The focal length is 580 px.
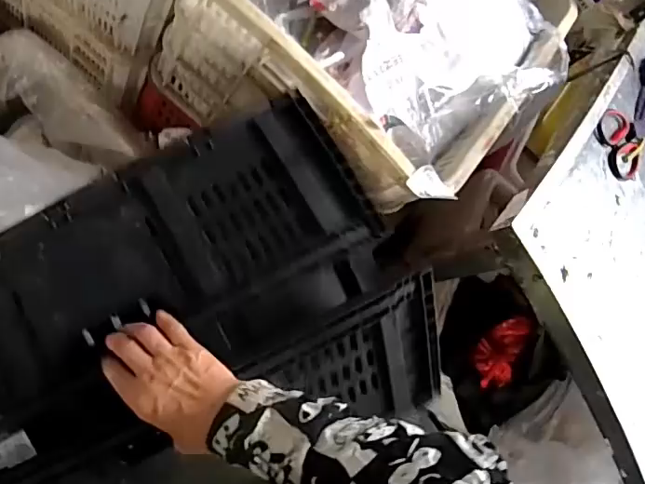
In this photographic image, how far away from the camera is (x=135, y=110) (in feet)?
3.321

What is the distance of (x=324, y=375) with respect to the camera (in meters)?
0.576

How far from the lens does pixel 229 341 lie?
0.597 meters

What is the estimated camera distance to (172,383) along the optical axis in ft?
1.492

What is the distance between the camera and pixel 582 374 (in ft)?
2.127

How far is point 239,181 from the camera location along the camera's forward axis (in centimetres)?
60.9

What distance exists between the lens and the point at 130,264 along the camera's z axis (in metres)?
0.553

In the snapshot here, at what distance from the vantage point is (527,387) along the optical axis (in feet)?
3.124
